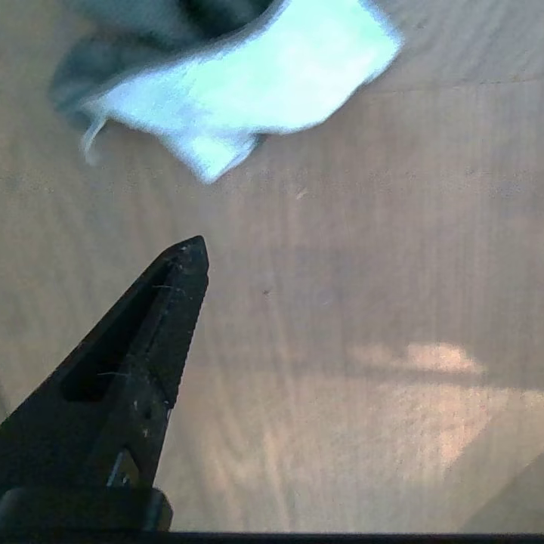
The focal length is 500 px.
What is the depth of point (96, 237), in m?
0.30
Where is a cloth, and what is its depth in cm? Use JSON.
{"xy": [217, 72], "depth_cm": 20.8}
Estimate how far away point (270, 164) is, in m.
0.28
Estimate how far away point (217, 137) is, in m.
0.26
